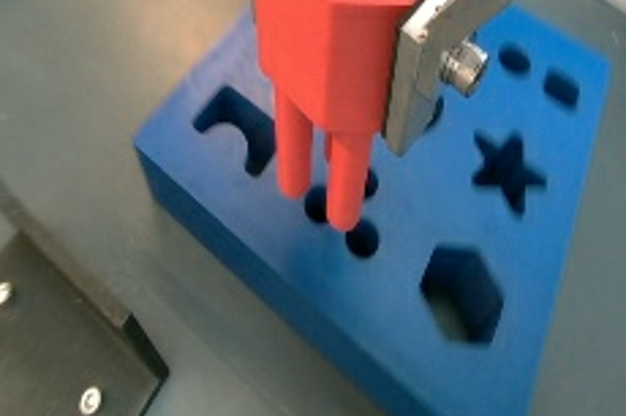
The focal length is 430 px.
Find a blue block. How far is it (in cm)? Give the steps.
Position in the image: (442, 300)
Opposite edges: (298, 327), (561, 37)
Apparent size = √((561 - 298)² + (327 - 37)²) = 391 px
Physical size ≈ 23.3 cm
Distance from the camera = focal length × physical size / apparent size = 430 × 23.3 / 391 = 25.6 cm
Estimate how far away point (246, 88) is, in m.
0.26
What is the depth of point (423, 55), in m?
0.10
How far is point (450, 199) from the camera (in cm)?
23.4
